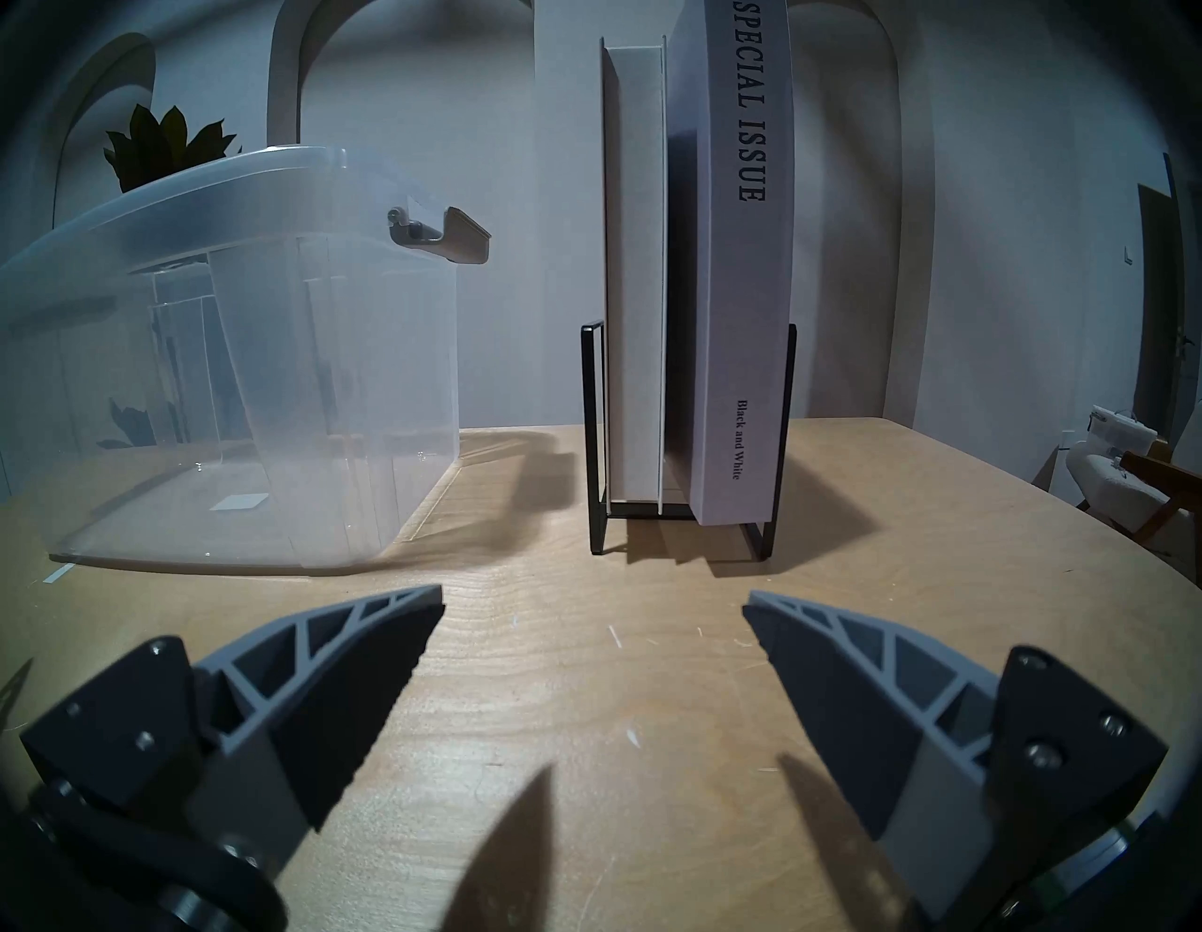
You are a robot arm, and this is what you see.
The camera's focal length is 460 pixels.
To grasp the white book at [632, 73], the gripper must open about 3.0 centimetres.
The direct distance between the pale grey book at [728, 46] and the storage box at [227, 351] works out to 28.4 centimetres.
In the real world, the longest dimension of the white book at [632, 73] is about 23.2 centimetres.
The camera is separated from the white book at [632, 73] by 19.0 centimetres.
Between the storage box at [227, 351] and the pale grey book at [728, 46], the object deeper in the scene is the storage box.
